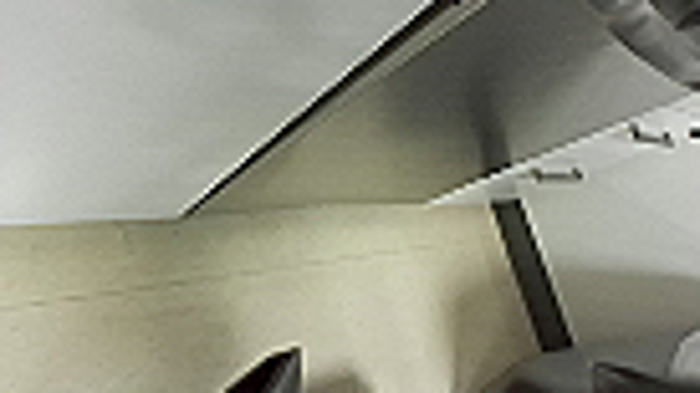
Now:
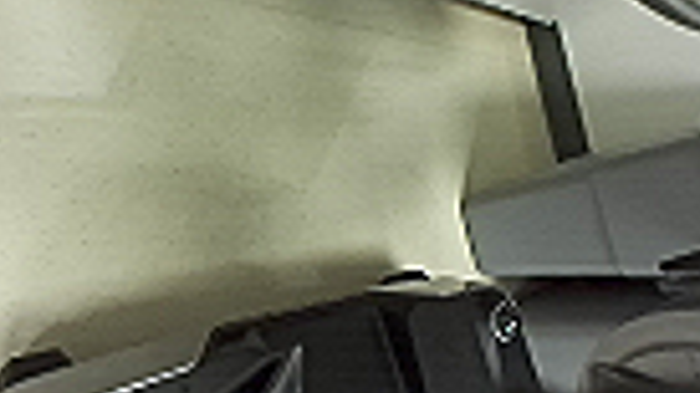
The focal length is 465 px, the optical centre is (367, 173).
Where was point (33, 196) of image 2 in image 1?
[2, 382]
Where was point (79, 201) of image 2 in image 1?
[48, 379]
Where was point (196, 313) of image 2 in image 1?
out of view
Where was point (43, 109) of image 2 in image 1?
[14, 290]
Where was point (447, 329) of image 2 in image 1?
out of view
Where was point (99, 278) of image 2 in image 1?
out of view
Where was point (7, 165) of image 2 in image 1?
out of view
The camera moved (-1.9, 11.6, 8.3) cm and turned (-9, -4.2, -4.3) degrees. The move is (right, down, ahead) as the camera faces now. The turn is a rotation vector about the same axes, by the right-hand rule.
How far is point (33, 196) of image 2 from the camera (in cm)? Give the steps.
Same point in image 1: (2, 382)
Lens distortion: small
Corrected for the turn = (2, 382) rotated by (9, 4.2, 4.3) degrees = (60, 268)
Shift in y = 268 - 196 = 72 px
Pixels from centre = 268 - 173 = 95 px
Depth = (focal length * move down - pixels from centre * move ahead) / shift = (465 * 11.6 - 95 * 8.3) / 72 = (5394 - 788.5) / 72 = 4605.5 / 72 = 64.0 cm
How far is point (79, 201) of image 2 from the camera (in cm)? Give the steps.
Same point in image 1: (48, 379)
Lens distortion: small
Corrected for the turn = (48, 379) rotated by (9, 4.2, 4.3) degrees = (99, 269)
Shift in y = 269 - 201 = 68 px
Pixels from centre = 269 - 173 = 96 px
Depth = (focal length * move down - pixels from centre * move ahead) / shift = (465 * 11.6 - 96 * 8.3) / 68 = (5394 - 796.8) / 68 = 4597.2 / 68 = 67.6 cm
